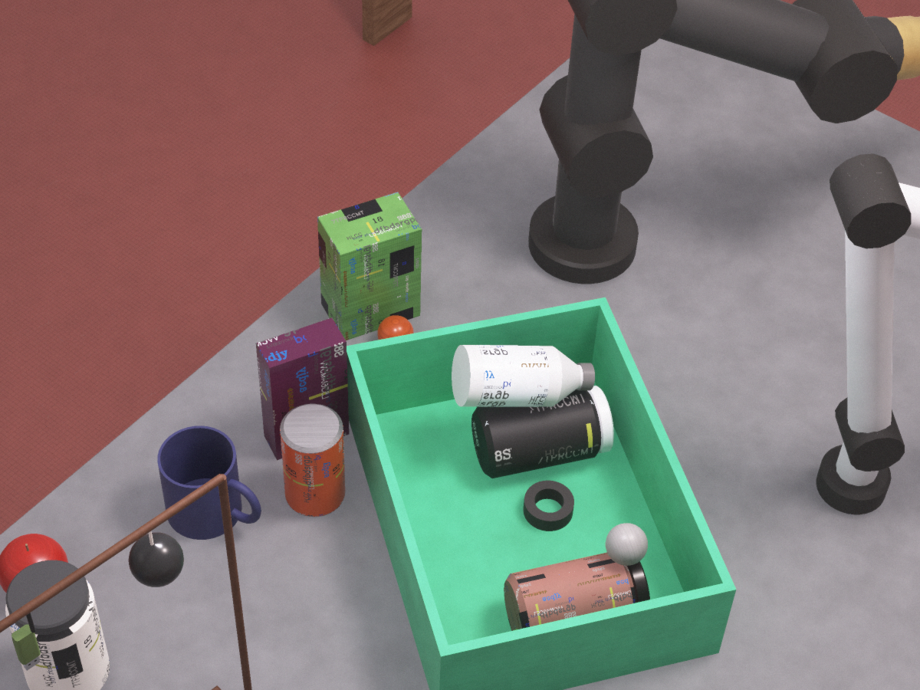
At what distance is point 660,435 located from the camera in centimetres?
181.5

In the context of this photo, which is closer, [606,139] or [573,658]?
[573,658]

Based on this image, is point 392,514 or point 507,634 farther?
point 392,514

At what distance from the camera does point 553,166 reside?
2.254 meters

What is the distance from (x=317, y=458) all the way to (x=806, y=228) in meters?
0.760

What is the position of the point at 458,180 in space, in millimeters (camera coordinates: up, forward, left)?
(213, 2232, 1)

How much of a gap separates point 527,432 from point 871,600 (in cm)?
40.5

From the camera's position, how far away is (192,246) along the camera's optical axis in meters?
3.169

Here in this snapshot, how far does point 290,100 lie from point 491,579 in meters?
1.810

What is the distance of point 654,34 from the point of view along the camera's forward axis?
1.849m

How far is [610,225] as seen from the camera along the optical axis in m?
2.095

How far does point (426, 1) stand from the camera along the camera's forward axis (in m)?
3.661

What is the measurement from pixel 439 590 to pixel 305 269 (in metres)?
1.403

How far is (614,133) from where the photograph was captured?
6.381ft

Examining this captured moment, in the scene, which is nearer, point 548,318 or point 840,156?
point 548,318

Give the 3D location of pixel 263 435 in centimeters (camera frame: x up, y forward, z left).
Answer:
(-10.2, 195.1, 22.2)

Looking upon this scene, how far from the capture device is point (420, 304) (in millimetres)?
2088

